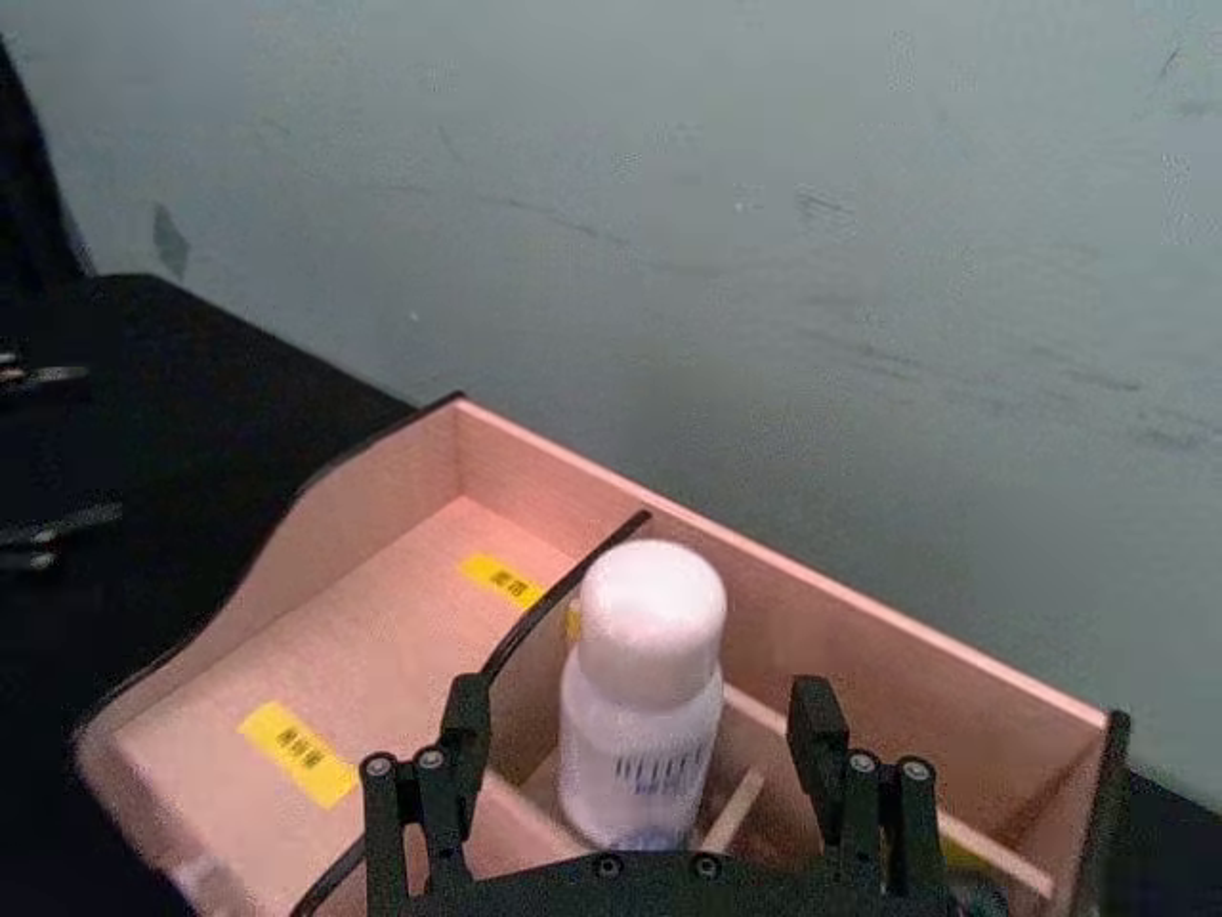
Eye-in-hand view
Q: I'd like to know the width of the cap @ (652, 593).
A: around 3.3 centimetres
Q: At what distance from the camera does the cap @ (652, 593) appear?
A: around 17.5 centimetres
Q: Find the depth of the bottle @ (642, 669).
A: around 17.3 centimetres
